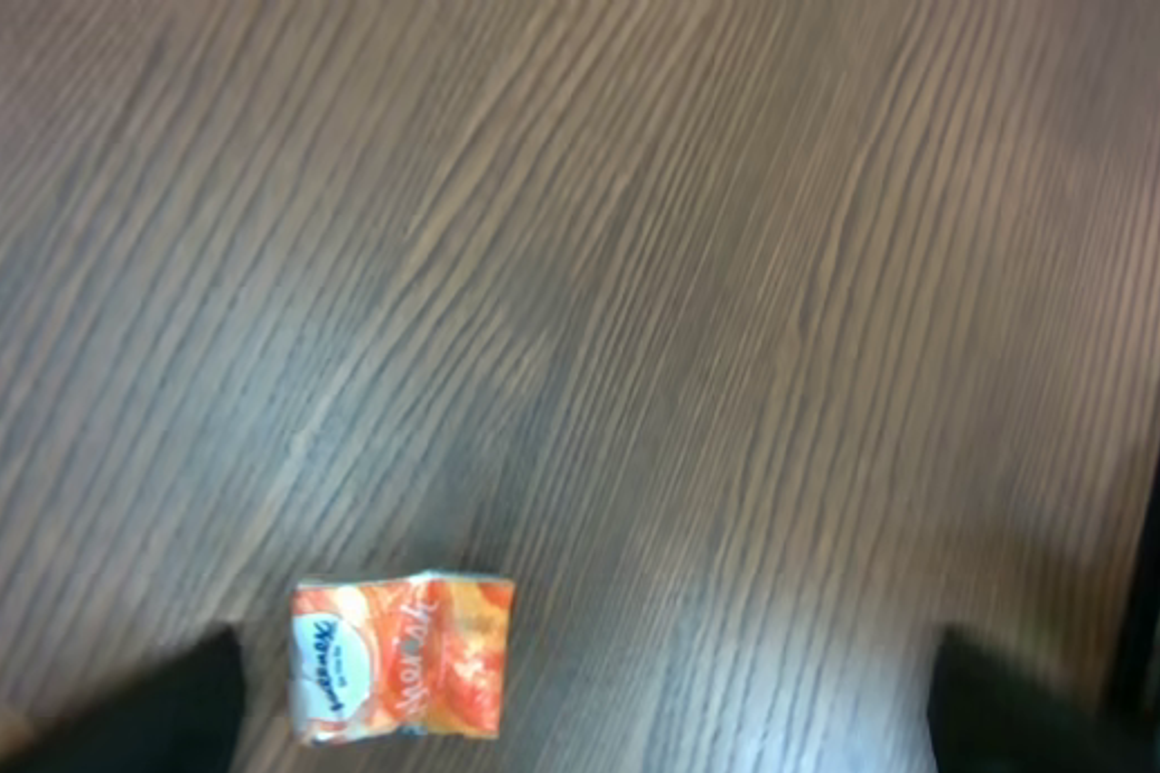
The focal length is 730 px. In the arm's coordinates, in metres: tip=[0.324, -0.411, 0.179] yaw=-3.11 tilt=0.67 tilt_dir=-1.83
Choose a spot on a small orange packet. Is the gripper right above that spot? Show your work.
Small orange packet: at (399, 639)
Where the gripper would land: (467, 585)
Gap right in the image ≈ -0.022 m
Gap up in the image ≈ -0.017 m
Image right, in the arm's axes = (cos(yaw), sin(yaw)) = (cos(-3.11), sin(-3.11)) = (-1.000, -0.032)
Image up, in the arm's axes = (-sin(yaw), cos(yaw)) = (0.032, -1.000)
Move = gap right × image right + gap up × image up = -0.022 × (-1.000, -0.032) + (-0.017) × (0.032, -1.000) = (0.021, 0.018) m
Target = tip + move = (0.324, -0.411) + (0.021, 0.018) = (0.345, -0.393) m
Length of the move = √(0.021² + 0.018²) = 0.028 m
Lined up (within 0.02 m)? 0.028 ≥ 0.02, so no
